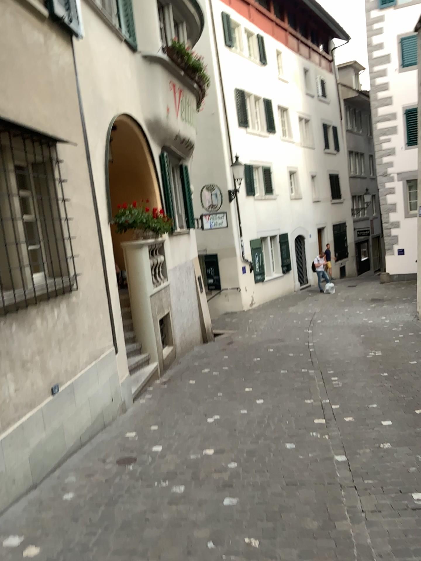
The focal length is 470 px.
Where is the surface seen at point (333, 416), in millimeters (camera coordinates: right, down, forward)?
(1264, 1426, 4871)

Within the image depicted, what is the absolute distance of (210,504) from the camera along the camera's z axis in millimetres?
3246

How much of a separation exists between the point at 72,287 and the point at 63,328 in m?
0.46

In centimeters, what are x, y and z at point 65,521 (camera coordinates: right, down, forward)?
(-97, 162, 314)

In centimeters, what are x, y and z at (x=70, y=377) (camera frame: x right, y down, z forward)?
(-135, 94, 448)

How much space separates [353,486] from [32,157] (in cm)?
376

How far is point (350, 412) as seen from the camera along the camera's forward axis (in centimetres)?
495

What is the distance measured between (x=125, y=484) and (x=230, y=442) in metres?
1.12

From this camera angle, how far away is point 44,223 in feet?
14.0

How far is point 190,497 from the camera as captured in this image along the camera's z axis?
336 cm

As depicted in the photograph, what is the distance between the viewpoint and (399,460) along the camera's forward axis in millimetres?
3721

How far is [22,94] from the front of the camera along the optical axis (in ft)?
13.6

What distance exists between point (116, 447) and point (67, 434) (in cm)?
48

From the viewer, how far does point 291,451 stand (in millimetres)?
4090

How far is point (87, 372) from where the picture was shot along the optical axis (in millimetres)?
4875

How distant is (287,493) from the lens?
3342 mm
